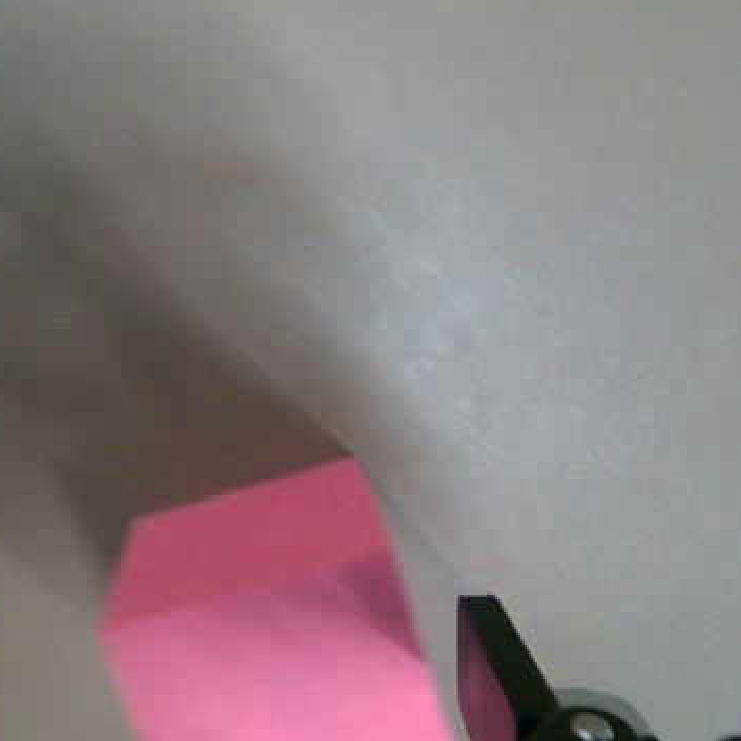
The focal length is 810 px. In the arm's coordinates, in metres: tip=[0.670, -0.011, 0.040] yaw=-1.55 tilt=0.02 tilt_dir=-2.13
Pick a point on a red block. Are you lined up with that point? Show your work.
Red block: at (271, 656)
Going straight down, the gripper lands at: (222, 608)
Offset right in the picture ~ 0.009 m
Offset up in the picture ~ -0.004 m
Picture right, in the arm's axes = (cos(yaw), sin(yaw)) = (cos(-1.55), sin(-1.55)) = (0.021, -1.000)
Picture up, in the arm's axes = (-sin(yaw), cos(yaw)) = (1.000, 0.021)
Move = offset right * picture right + offset up * picture up = 0.009 * (0.021, -1.000) + (-0.004) * (1.000, 0.021) = (-0.004, -0.009) m
Target = tip + move = (0.670, -0.011) + (-0.004, -0.009) = (0.666, -0.020) m
Distance to move = sqrt((-0.004)**2 + (-0.009)**2) = 0.010 m
Lined up (within 0.02 m)? 0.010 < 0.02, so yes
